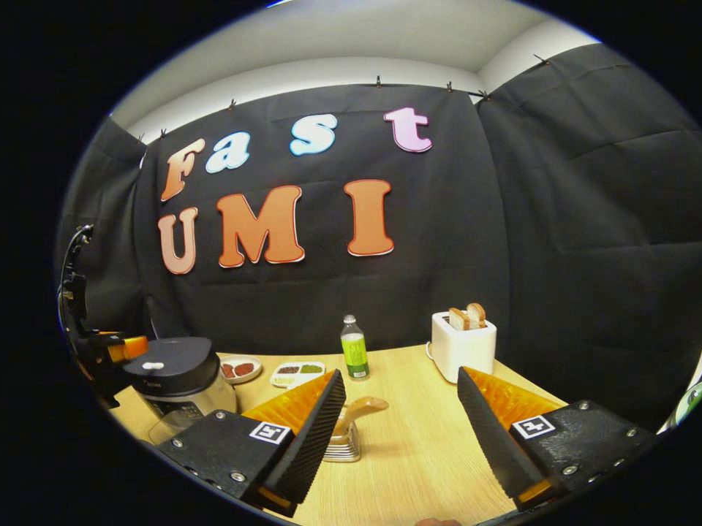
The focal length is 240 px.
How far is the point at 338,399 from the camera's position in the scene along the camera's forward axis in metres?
0.13

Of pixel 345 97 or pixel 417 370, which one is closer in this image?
pixel 417 370

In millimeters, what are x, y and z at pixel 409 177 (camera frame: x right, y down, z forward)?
(209, -367, 809)

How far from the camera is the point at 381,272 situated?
2.687 feet

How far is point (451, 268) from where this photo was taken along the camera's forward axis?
2.658 feet

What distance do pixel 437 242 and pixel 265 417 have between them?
32.61 inches

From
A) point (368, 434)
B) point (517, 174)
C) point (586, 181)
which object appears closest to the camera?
point (368, 434)

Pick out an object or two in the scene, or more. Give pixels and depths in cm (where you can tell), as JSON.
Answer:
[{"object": "bottle", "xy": [354, 349], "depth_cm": 56.6}, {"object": "rice cooker", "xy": [178, 380]}, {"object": "wooden spoon", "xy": [363, 405], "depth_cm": 23.5}, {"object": "chopstick holder", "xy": [343, 442], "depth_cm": 24.5}, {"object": "desk", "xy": [409, 453]}]

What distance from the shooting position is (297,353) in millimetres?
839

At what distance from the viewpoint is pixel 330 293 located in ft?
2.71

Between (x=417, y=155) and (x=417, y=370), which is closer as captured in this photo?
(x=417, y=370)

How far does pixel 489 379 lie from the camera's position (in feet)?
0.34

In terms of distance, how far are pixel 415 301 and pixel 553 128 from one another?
958mm

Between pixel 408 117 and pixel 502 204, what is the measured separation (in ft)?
1.92

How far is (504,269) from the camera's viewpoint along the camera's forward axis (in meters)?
0.80

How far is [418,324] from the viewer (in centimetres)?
82.1

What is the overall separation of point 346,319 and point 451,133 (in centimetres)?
94.1

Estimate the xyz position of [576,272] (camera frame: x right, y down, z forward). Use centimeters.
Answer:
(69.9, 2.9, 48.0)
